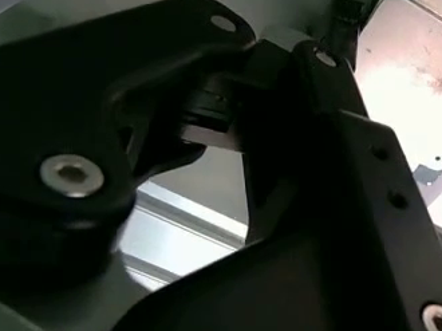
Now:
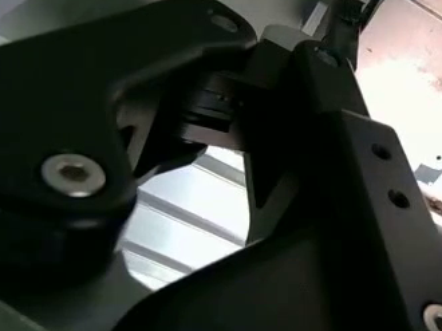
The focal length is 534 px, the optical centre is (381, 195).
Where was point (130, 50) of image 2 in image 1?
on the gripper
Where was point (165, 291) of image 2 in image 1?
on the gripper
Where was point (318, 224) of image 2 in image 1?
on the gripper
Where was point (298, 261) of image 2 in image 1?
on the gripper
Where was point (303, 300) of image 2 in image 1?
on the gripper
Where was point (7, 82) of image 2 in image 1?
on the gripper
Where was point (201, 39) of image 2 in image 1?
on the gripper
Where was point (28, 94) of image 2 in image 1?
on the gripper
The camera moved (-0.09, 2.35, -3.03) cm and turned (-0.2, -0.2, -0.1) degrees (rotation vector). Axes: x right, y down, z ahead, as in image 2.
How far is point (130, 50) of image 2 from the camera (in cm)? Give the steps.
In image 1: it moves with the camera, so can't triangulate
Depth ≈ 8.6 cm
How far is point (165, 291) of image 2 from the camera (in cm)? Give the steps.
In image 1: it moves with the camera, so can't triangulate
Depth ≈ 6.5 cm
